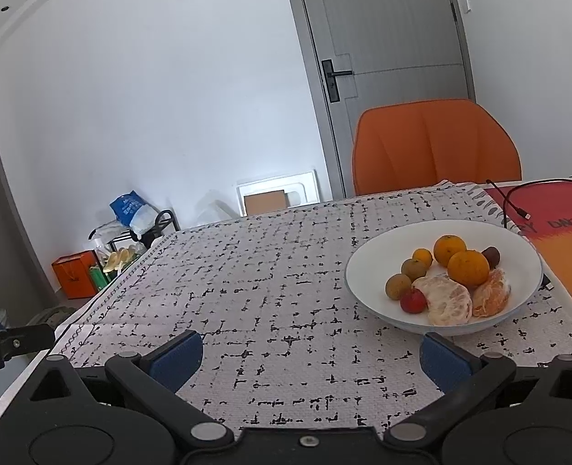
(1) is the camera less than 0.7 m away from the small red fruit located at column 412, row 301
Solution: Yes.
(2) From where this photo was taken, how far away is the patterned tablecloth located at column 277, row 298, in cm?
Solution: ~39.7 cm.
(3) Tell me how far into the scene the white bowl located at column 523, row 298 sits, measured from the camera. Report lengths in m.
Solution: ~0.232 m.
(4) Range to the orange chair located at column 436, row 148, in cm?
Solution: ~84.9 cm.
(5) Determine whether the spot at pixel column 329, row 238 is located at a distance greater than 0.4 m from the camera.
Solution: Yes.
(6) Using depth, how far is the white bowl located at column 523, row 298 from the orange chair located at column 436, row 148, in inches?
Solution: ~28.1 in.
